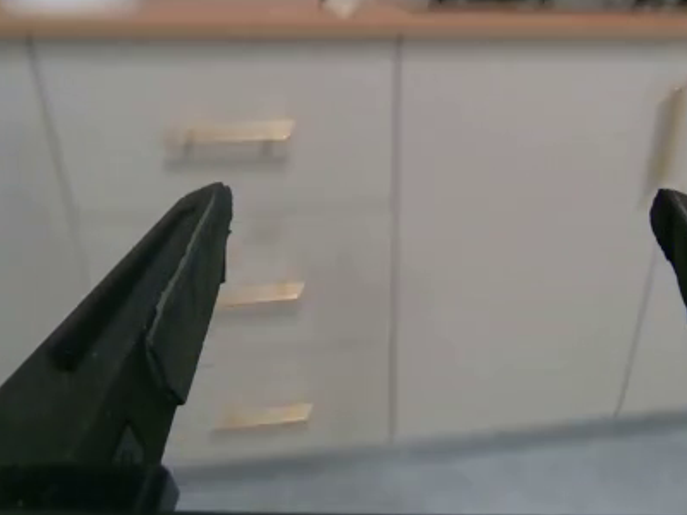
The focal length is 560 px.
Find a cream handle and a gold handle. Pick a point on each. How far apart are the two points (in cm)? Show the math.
Cream handle: pixel (672, 109), depth ≈ 78.0 cm
Gold handle: pixel (291, 414), depth ≈ 90.8 cm
Difference across the image ≈ 73.4 cm
Depth difference = 90.8 − 78.0 = 12.8 cm
Straight-line distance = √(difference across the image² + depth difference²) = √(73.4² + 12.8²) = 74.5 cm
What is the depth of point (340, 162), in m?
0.74
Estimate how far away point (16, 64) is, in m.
0.61
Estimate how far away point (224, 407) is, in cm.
88.9
